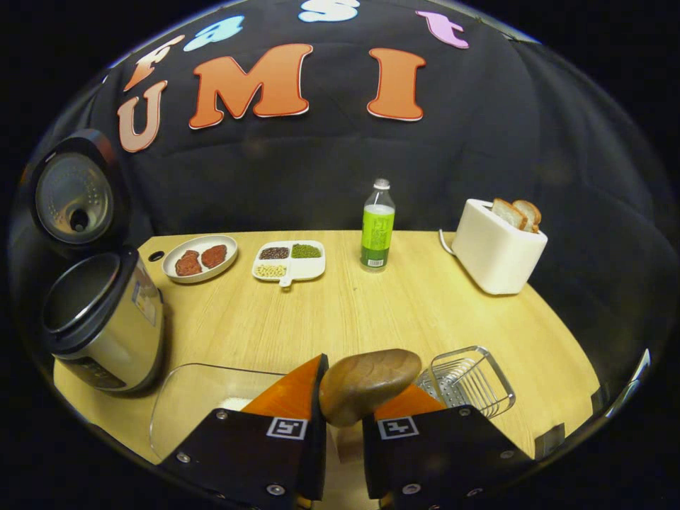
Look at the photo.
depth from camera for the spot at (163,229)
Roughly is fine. 67 centimeters.
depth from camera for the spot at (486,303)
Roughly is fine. 37 centimeters.
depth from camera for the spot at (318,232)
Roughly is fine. 67 centimeters.
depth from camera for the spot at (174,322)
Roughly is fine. 33 centimeters.
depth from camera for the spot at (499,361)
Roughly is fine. 25 centimeters.
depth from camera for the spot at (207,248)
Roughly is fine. 56 centimeters.
